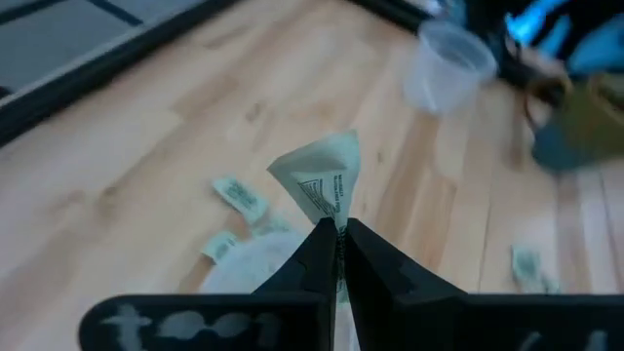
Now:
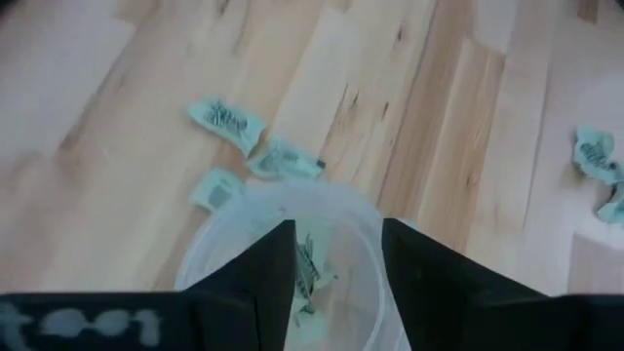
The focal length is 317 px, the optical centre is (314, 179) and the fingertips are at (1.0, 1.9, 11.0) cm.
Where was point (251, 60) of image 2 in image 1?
[265, 156]
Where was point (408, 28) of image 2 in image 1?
[385, 155]
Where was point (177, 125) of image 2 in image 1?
[200, 192]
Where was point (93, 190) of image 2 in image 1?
[120, 230]
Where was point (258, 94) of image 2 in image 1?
[268, 180]
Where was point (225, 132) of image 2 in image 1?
[238, 203]
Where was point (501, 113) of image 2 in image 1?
[454, 224]
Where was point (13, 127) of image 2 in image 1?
[72, 172]
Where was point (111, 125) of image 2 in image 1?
[148, 183]
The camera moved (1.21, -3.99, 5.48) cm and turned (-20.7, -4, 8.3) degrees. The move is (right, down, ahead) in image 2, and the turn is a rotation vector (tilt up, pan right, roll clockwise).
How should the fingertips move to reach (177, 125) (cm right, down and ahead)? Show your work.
Match in image 1: (200, 192)
Lens distortion: small
Corrected for the turn = (200, 192) rotated by (20.7, 4, -8.3) degrees = (215, 91)
Shift in x = 215 - 177 = 38 px
Pixels from centre = 215 - 314 = -99 px
Depth = (focal length * move right - pixels from centre * move ahead) / shift = (317 * 1.21 - (-99) * 5.48) / 38 = (383.57 - (-542.52)) / 38 = 926.09 / 38 = 24.4 cm
Right of the camera = (x - centre x) * depth / focal length = (177 - 314) * 24.4 / 317 = -10.5 cm
Down from the camera = (y - centre y) * depth / focal length = (125 - 179) * 24.4 / 317 = -4.2 cm
From the fingertips = (right, down, depth) - fingertips = (-10.5, -4.2, 24.4) - (1.0, 1.9, 11.0) = (-11.5, -6.1, 13.4) cm
Would the fingertips close on that exact spot? no
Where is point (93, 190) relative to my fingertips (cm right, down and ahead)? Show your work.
Match in image 1: (120, 230)
Lens distortion: small
Corrected for the turn = (120, 230) rotated by (20.7, 4, -8.3) degrees = (151, 140)
Shift in x = 151 - 93 = 58 px
Pixels from centre = 151 - 314 = -163 px
Depth = (focal length * move right - pixels from centre * move ahead) / shift = (317 * 1.21 - (-163) * 5.48) / 58 = (383.57 - (-893.24)) / 58 = 1276.81 / 58 = 22.0 cm
Right of the camera ~ -15.5 cm
Down from the camera ~ 0.8 cm
From the fingertips = (right, down, depth) - fingertips = (-15.5, 0.8, 22.0) - (1.0, 1.9, 11.0) = (-16.5, -1.1, 11.0) cm
Would the fingertips close on that exact spot? no
